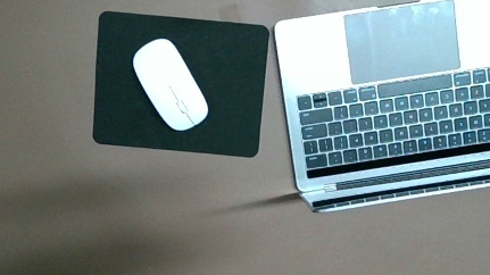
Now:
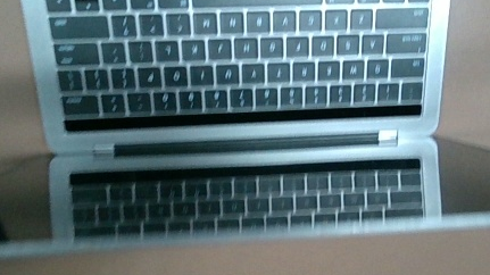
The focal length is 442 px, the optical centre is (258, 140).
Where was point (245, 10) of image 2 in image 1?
[408, 95]
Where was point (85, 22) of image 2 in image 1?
[319, 112]
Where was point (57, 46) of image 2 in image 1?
[303, 128]
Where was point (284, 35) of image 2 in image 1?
[432, 106]
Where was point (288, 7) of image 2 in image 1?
[433, 90]
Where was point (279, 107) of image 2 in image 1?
[433, 149]
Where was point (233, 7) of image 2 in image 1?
[402, 94]
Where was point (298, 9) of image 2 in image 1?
[439, 91]
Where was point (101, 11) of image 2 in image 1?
[328, 106]
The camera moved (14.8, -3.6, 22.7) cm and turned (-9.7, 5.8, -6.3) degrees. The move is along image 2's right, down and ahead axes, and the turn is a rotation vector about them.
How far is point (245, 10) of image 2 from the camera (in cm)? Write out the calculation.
In image 1: (408, 95)
Lens distortion: small
Without the rotation = (408, 95) rotated by (9.7, -5.8, 6.3) degrees = (371, 34)
Parallax in x = 371 - 245 = 126 px
Pixels from centre = 371 - 258 = 113 px
Depth = (focal length · move right - pixels from centre · move ahead) / parallax = (442 · 14.8 - 113 · 22.7) / 126 = (6541.6 - 2565.1) / 126 = 3976.5 / 126 = 31.6 cm
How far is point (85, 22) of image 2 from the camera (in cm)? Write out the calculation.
In image 1: (319, 112)
Lens distortion: small
Without the rotation = (319, 112) rotated by (9.7, -5.8, 6.3) degrees = (282, 41)
Parallax in x = 282 - 85 = 197 px
Pixels from centre = 282 - 258 = 24 px
Depth = (focal length · move right - pixels from centre · move ahead) / parallax = (442 · 14.8 - 24 · 22.7) / 197 = (6541.6 - 544.8) / 197 = 5996.8 / 197 = 30.4 cm
